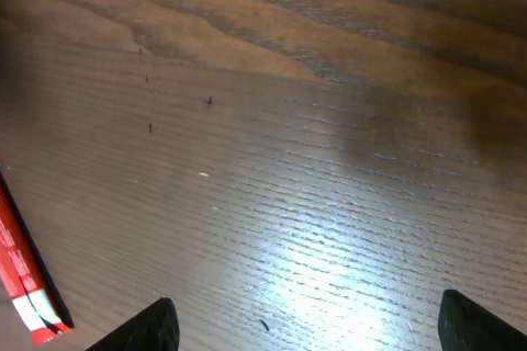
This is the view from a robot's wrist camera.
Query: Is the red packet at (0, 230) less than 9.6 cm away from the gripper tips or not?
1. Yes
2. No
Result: 2.
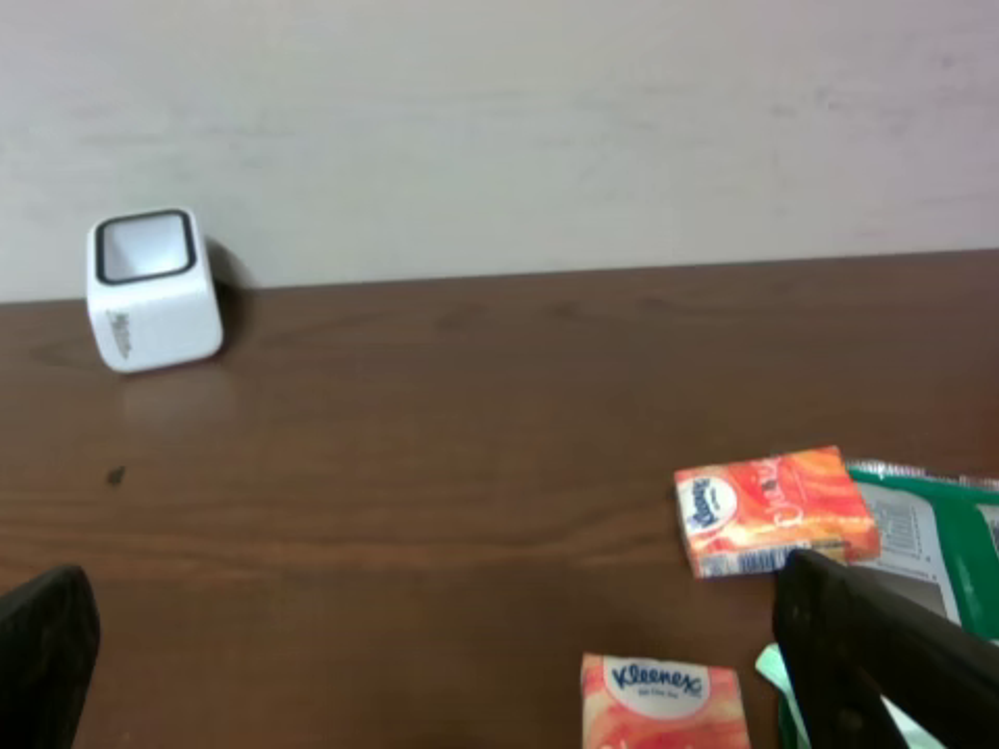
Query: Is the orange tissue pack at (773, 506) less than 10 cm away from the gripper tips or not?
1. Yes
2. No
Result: 2.
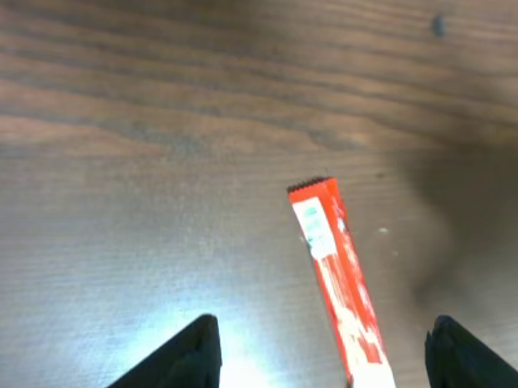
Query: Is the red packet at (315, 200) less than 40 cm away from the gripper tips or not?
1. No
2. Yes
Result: 2.
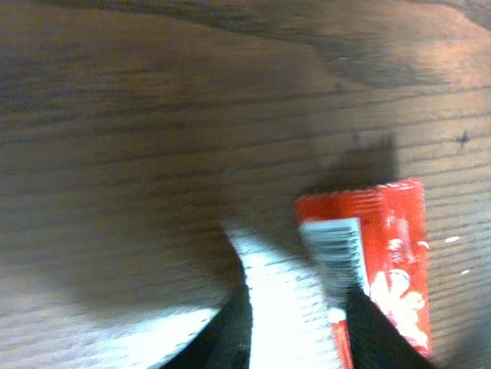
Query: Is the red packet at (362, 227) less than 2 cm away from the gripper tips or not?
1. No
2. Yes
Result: 1.
